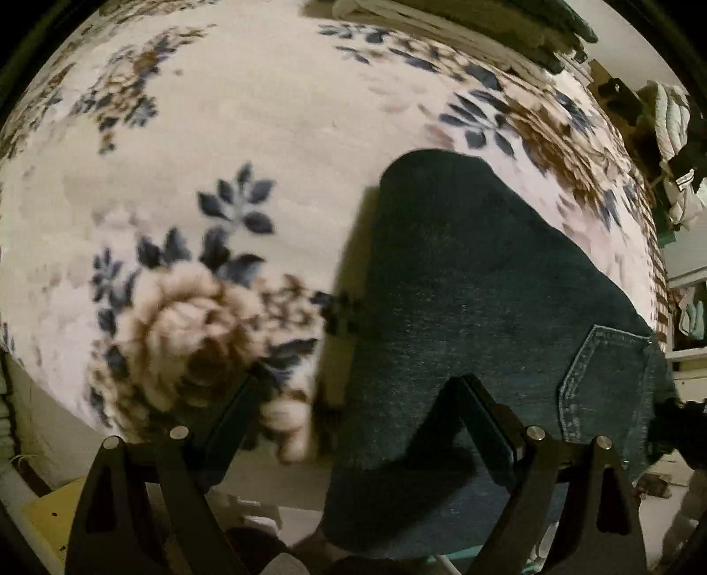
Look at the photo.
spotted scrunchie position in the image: not visible
the jeans at column 477, row 288 camera range: 120 mm
depth reading for the spot at column 300, row 189: 148 mm
floral blanket (x, y): column 265, row 111
